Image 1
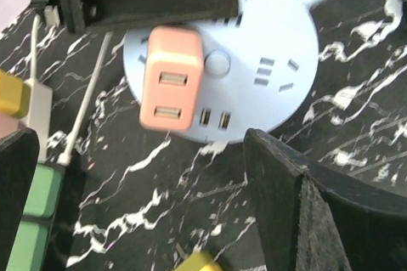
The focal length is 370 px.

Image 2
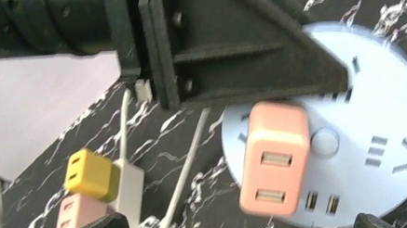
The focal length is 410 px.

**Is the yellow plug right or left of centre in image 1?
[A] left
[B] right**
A

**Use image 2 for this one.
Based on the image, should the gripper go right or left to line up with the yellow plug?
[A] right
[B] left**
B

